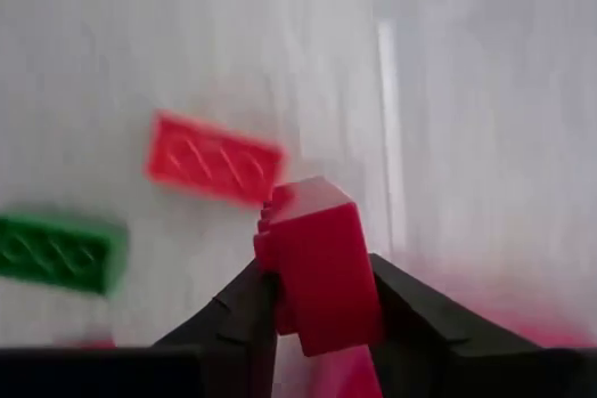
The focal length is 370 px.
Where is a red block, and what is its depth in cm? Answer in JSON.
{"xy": [206, 160], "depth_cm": 17.7}
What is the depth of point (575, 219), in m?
0.213
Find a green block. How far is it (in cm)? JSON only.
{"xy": [47, 249], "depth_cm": 18.4}
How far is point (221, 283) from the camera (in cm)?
21.2
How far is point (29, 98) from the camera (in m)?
0.192
